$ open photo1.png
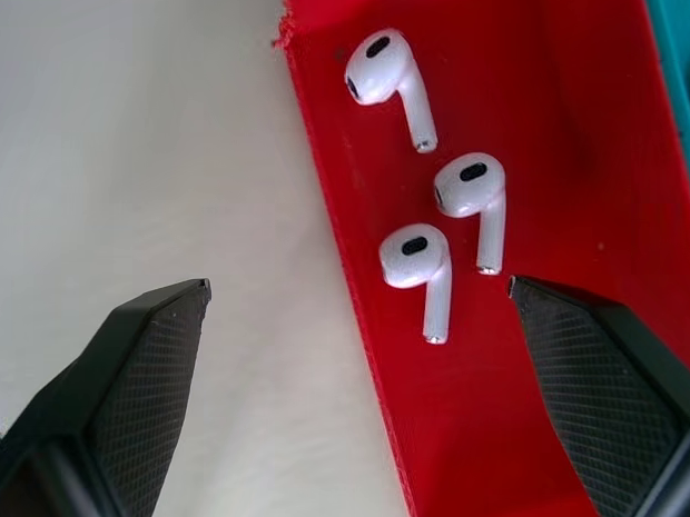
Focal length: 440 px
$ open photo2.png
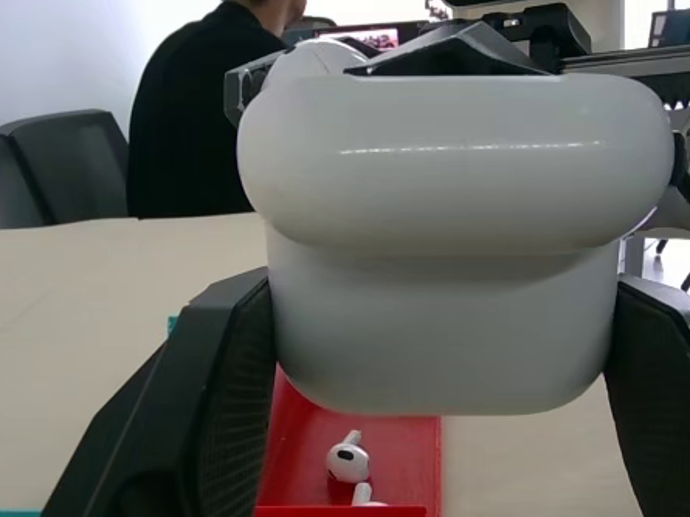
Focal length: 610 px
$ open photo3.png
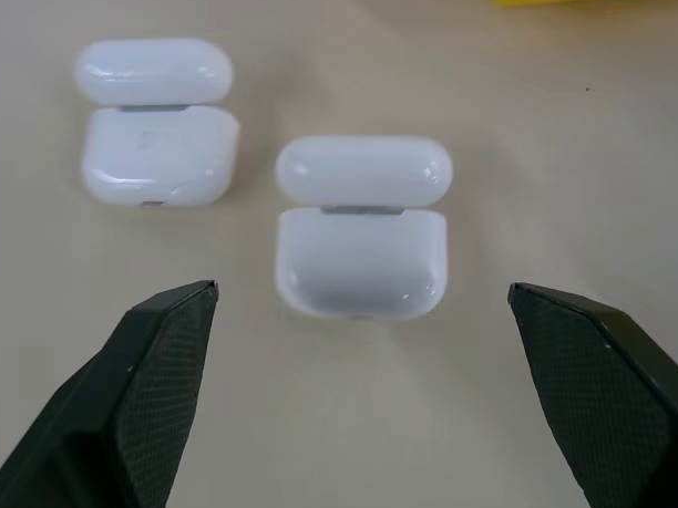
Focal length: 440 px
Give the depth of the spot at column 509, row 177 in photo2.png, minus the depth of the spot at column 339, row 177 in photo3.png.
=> -0.049 metres
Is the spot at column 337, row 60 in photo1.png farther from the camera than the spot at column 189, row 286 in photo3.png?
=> Yes
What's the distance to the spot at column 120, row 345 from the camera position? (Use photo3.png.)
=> Approx. 0.066 metres
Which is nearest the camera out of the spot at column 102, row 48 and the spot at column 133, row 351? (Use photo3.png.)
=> The spot at column 133, row 351
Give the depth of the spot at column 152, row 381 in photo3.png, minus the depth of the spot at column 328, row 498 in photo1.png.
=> -0.058 metres
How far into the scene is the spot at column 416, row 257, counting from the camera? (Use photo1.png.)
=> Approx. 0.119 metres
